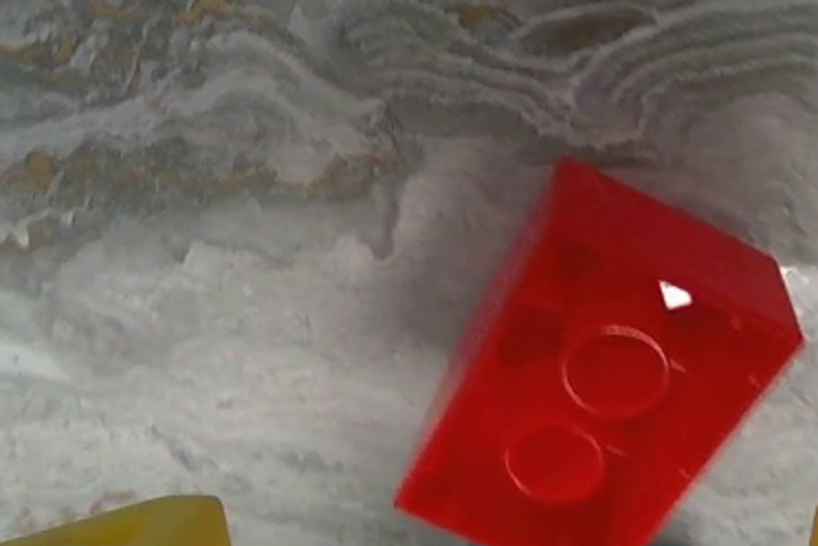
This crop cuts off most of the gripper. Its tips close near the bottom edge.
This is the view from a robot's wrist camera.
- relative position of the red brick near <601, 379> wrt fingertips in gripper coords
- right: 1.0 cm / up: 1.1 cm / forward: 1.5 cm
